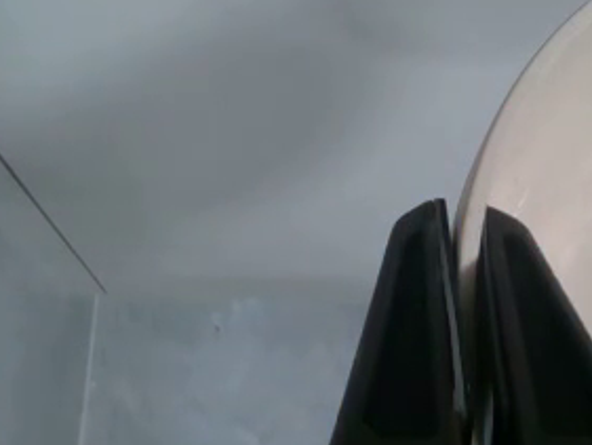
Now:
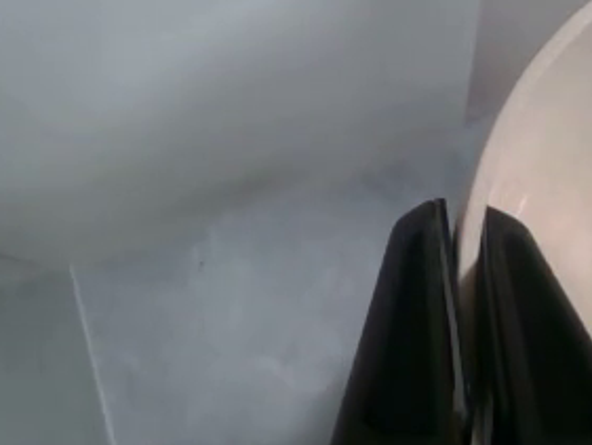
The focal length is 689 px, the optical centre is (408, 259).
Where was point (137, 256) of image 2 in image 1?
[163, 305]
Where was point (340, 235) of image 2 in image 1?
[345, 343]
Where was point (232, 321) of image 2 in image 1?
[228, 389]
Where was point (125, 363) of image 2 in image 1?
[117, 398]
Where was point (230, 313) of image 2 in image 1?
[228, 381]
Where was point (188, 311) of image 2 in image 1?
[191, 368]
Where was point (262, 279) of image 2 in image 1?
[266, 360]
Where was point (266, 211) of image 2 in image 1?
[288, 303]
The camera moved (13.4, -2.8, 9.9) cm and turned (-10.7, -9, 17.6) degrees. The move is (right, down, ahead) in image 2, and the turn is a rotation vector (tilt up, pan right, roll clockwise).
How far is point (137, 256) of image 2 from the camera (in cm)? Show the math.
Match in image 1: (163, 305)
Lens distortion: small
Corrected for the turn = (163, 305) rotated by (10.7, 9, -17.6) degrees = (283, 231)
Disparity in x = 283 - 137 = 146 px
Pixels from centre = 283 - 408 = -125 px
Depth = (focal length * move right - pixels from centre * move ahead) / disparity = (689 * 13.4 - (-125) * 9.9) / 146 = (9232.6 - (-1237.5)) / 146 = 10470.1 / 146 = 71.7 cm
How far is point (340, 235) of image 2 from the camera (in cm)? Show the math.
Match in image 1: (345, 343)
Lens distortion: small
Corrected for the turn = (345, 343) rotated by (10.7, 9, -17.6) degrees = (461, 214)
Disparity in x = 461 - 340 = 121 px
Pixels from centre = 461 - 408 = 53 px
Depth = (focal length * move right - pixels from centre * move ahead) / disparity = (689 * 13.4 - 53 * 9.9) / 121 = (9232.6 - 524.7) / 121 = 8707.9 / 121 = 72.0 cm
